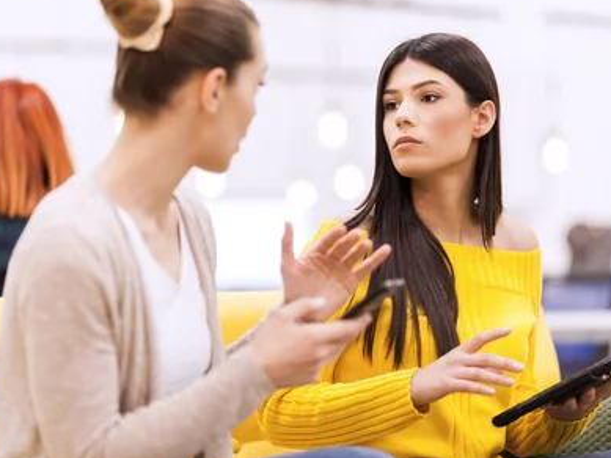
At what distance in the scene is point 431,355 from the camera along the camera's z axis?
13.6ft

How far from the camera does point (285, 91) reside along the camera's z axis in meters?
18.8

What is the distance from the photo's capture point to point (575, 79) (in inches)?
663

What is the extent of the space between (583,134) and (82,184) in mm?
13887

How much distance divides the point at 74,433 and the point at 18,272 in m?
0.24

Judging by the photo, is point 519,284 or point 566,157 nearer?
point 519,284

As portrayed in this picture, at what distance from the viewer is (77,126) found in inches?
667

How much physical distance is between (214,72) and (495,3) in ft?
46.8

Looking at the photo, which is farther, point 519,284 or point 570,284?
point 570,284

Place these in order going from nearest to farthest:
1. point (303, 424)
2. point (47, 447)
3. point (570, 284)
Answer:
point (47, 447), point (303, 424), point (570, 284)

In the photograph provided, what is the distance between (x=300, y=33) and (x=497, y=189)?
14348 mm

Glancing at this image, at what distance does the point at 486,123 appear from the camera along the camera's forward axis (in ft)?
14.6

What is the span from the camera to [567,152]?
16.7m

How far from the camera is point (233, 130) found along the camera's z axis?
315 centimetres

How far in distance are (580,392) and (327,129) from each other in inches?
434

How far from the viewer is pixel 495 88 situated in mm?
4519

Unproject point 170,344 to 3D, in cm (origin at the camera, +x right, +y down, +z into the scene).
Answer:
(-17, 15, 310)

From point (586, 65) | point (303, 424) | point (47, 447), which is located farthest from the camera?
point (586, 65)

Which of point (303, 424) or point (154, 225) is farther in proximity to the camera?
point (303, 424)

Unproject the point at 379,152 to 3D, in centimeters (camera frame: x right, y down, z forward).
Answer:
(14, -14, 441)

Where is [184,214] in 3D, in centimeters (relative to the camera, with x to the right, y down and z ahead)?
(-17, -2, 336)

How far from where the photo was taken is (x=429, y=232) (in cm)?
436

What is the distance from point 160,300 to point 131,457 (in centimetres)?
33
